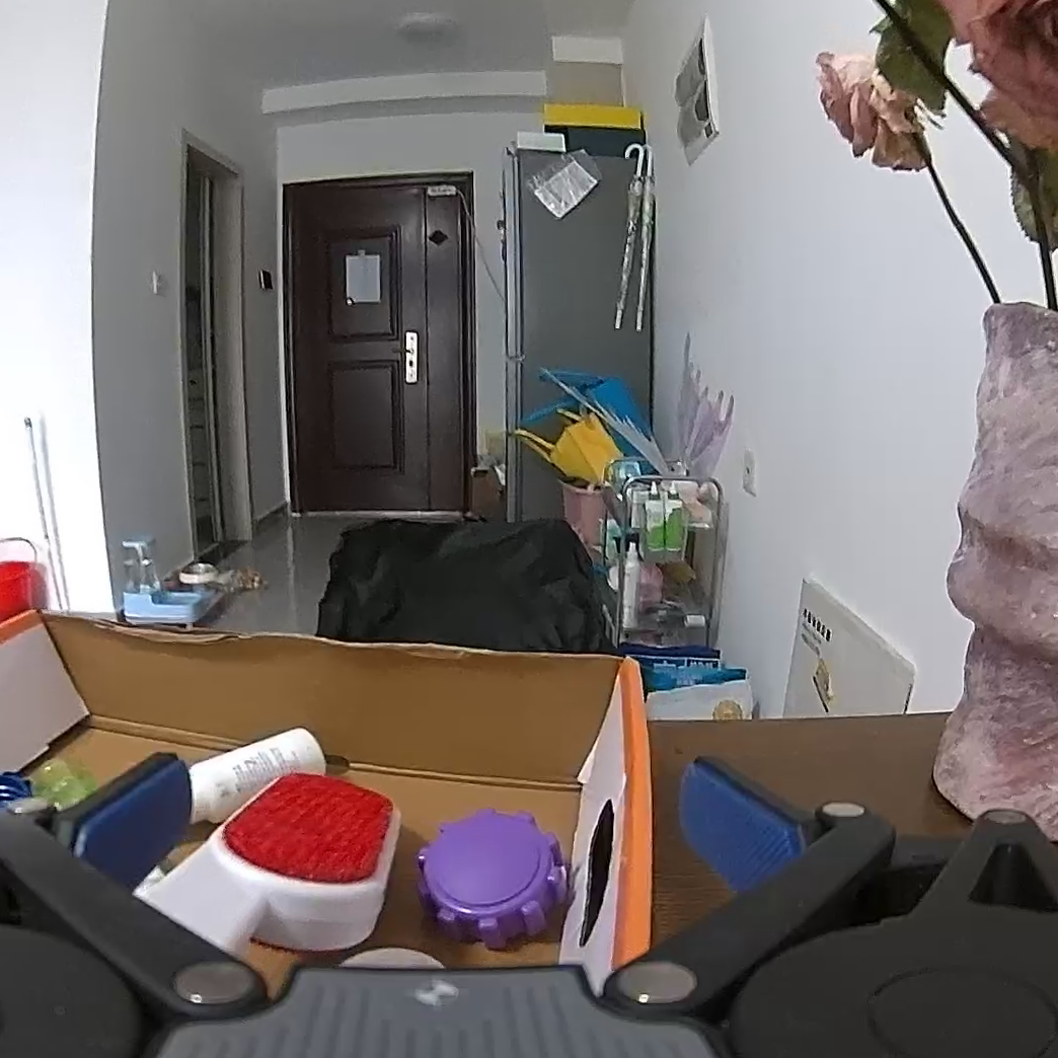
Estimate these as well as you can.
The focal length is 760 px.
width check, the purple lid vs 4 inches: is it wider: no
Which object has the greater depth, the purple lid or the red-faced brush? the purple lid
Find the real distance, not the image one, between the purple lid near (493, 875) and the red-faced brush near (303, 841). 2.9 inches
